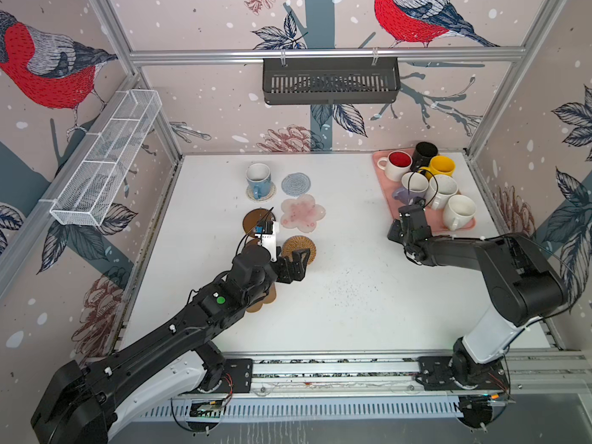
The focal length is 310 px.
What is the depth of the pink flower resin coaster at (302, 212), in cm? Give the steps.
Edge pixels: (281, 206), (323, 217)
Actual size ≈ 14.8 cm
Size in the image = √((323 − 281)² + (217 − 206)²) = 43 px
Distance from the camera = focal length × actual size / size in the image = 310 × 14.8 / 43 = 106.7 cm
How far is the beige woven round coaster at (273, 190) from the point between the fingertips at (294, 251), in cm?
36.6
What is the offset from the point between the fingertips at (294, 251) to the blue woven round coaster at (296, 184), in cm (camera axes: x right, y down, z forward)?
-0.8, -16.7, 33.2
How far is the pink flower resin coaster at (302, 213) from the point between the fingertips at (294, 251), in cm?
26.7
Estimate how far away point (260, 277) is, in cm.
60.0
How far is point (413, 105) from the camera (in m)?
1.121
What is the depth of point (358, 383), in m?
0.739
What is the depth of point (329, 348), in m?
0.788
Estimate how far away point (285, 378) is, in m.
0.750
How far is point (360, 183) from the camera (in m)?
1.127
